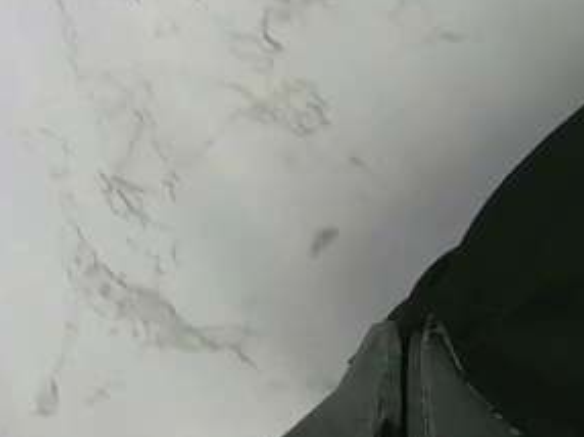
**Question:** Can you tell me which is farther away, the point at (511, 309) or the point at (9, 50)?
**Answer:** the point at (9, 50)

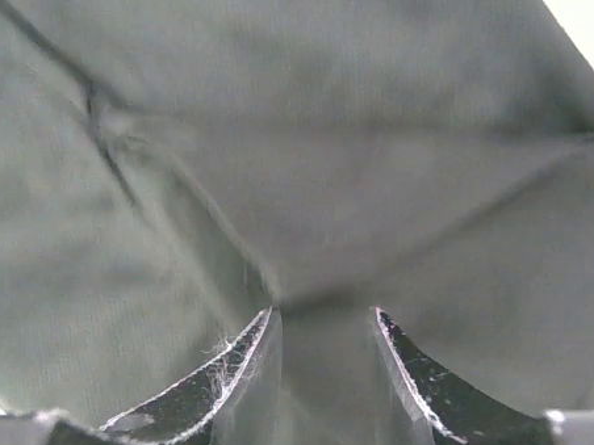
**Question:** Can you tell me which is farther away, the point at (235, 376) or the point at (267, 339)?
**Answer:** the point at (267, 339)

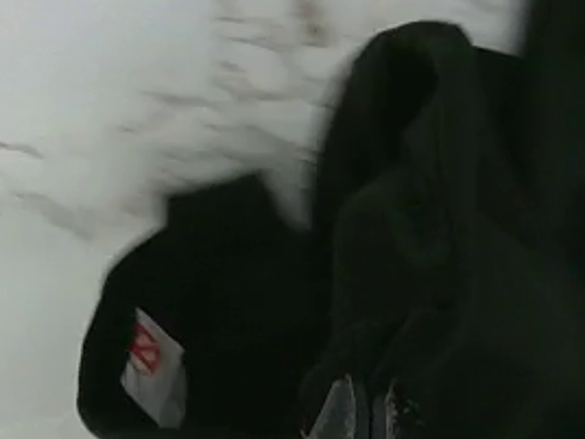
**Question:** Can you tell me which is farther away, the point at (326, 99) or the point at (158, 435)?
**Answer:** the point at (326, 99)

